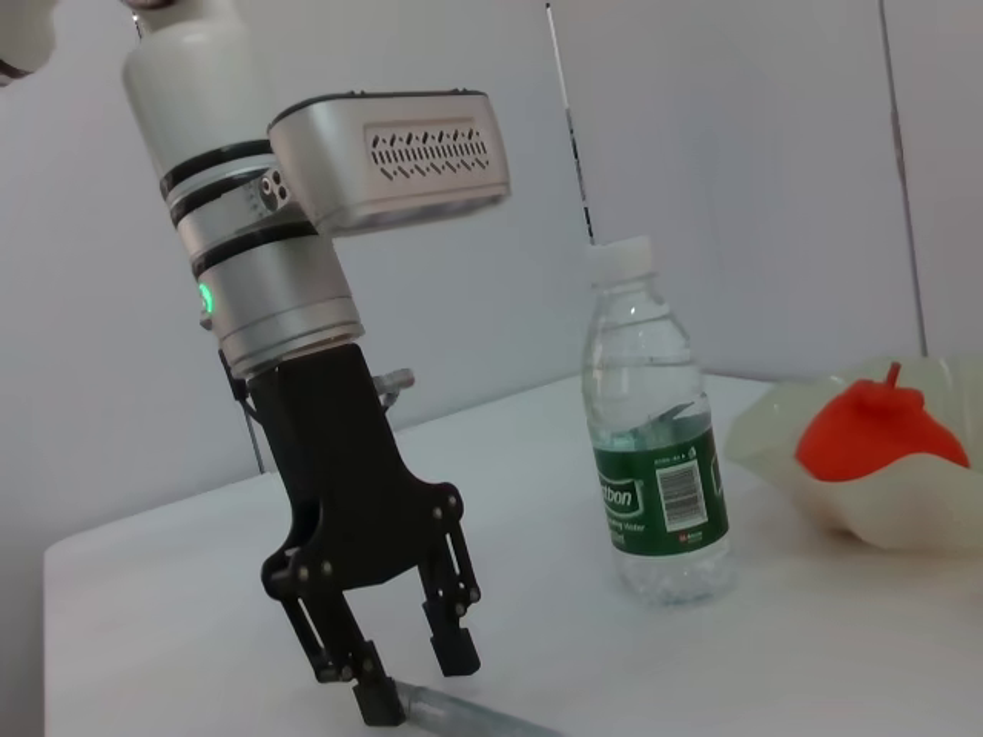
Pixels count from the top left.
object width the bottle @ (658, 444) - 2 inches
